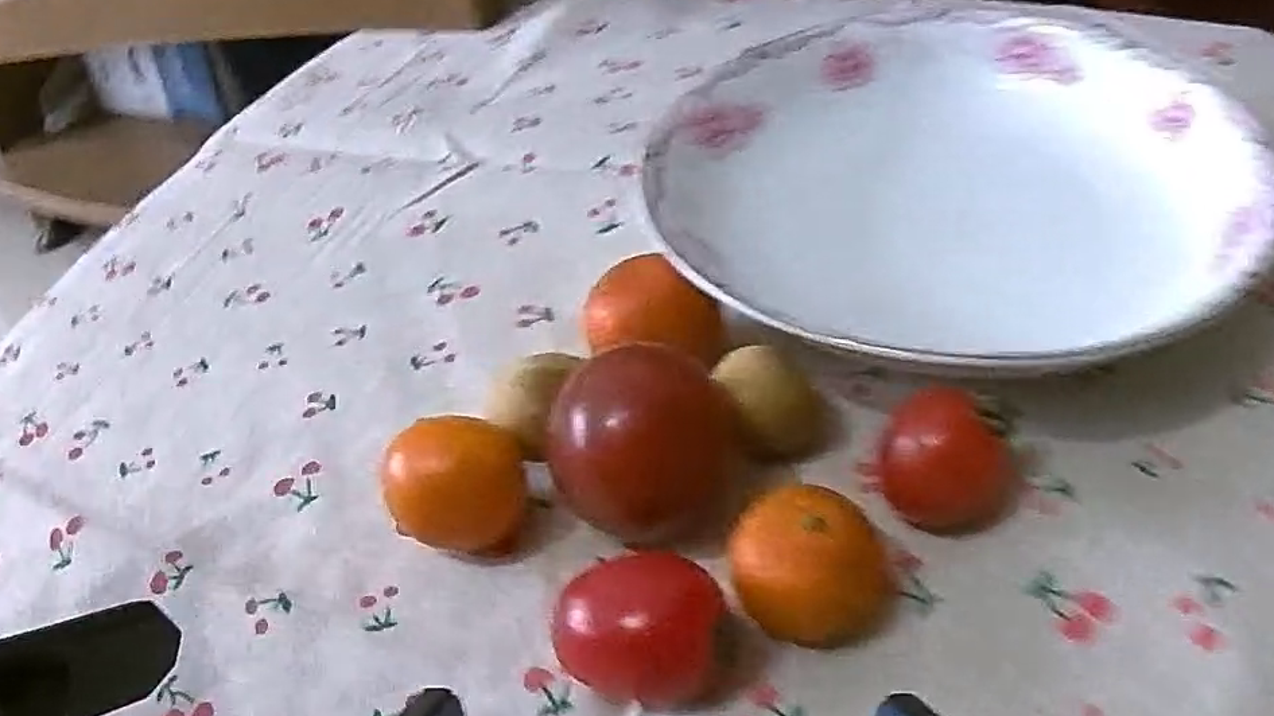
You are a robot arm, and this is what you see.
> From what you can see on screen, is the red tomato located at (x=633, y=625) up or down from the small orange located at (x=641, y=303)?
down
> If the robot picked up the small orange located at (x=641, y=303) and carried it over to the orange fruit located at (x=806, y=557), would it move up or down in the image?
down
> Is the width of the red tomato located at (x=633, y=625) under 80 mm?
yep
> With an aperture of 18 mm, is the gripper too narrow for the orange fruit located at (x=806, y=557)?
yep
